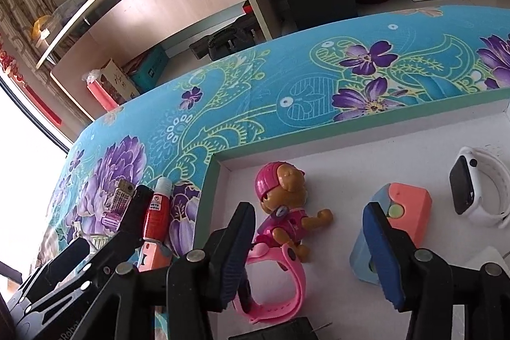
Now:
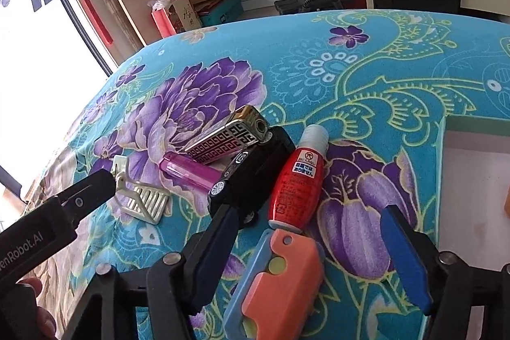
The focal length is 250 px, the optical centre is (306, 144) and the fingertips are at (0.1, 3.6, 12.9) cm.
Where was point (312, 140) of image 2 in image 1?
[159, 188]
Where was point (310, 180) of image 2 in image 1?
[158, 212]
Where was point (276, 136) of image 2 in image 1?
[142, 191]
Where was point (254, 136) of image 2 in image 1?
[128, 195]
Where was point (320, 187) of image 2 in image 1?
[169, 214]
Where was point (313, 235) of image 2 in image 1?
[167, 241]
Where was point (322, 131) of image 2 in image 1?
[165, 180]
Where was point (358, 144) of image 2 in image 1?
[187, 182]
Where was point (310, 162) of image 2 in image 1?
[157, 201]
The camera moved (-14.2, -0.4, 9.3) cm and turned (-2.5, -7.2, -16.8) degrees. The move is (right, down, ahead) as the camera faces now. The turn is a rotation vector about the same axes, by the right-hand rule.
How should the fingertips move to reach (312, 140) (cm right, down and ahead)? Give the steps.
Same point in image 1: (159, 188)
Lens distortion: too large to triangulate
Estimated depth ≈ 16.5 cm
Right of the camera = (x − centre x) × depth ÷ focal length = (312 − 306) × 16.5 ÷ 250 = 0.4 cm
Down from the camera = (y − centre y) × depth ÷ focal length = (140 − 144) × 16.5 ÷ 250 = -0.3 cm
Offset = (right, down, depth) − fingertips = (0.4, -0.3, 16.5) − (0.1, 3.6, 12.9) = (0.3, -3.9, 3.6) cm
Would closing now pinch that exact spot? no
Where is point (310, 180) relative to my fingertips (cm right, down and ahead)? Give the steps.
Same point in image 1: (158, 212)
Lens distortion: too large to triangulate
Estimated depth ≈ 14.8 cm
Right of the camera = (x − centre x) × depth ÷ focal length = (310 − 306) × 14.8 ÷ 250 = 0.2 cm
Down from the camera = (y − centre y) × depth ÷ focal length = (180 − 144) × 14.8 ÷ 250 = 2.1 cm
Offset = (right, down, depth) − fingertips = (0.2, 2.1, 14.8) − (0.1, 3.6, 12.9) = (0.1, -1.5, 1.9) cm
Would closing now pinch that exact spot? no
